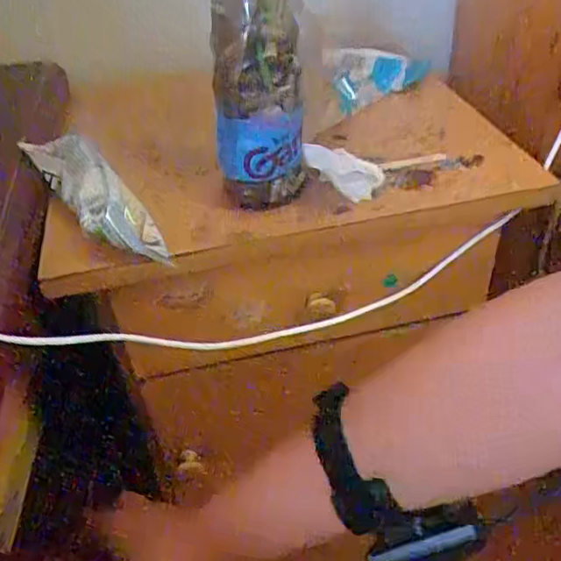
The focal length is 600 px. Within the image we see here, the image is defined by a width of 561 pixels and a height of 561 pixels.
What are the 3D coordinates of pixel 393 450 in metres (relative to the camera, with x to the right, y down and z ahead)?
(0.060, 0.090, 0.319)

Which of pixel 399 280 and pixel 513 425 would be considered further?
pixel 399 280

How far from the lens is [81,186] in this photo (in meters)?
0.46

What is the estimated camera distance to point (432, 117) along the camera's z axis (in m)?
0.58

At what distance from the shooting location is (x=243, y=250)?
1.507ft

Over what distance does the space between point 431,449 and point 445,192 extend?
0.23 metres

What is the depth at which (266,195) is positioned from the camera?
45.1 centimetres

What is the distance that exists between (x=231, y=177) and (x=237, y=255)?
60 millimetres

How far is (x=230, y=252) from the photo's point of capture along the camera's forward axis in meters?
0.46

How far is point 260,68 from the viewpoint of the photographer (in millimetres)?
390

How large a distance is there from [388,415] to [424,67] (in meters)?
0.43

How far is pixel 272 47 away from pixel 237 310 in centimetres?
21.1

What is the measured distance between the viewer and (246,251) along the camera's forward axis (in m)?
0.46

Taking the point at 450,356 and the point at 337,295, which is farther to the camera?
the point at 337,295

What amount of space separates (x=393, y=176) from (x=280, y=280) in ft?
0.41

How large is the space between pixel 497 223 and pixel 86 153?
33.3cm

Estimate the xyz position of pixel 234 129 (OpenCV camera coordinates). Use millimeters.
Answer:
(-32, -106, 419)

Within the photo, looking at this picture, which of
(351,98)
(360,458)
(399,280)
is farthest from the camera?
(351,98)

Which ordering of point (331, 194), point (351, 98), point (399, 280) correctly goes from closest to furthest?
point (331, 194) < point (399, 280) < point (351, 98)

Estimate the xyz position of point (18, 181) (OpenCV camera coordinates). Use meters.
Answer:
(-0.197, -0.075, 0.452)

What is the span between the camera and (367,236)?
0.47m

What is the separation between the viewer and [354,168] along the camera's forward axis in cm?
46.2

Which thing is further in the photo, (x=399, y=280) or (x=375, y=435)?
(x=399, y=280)
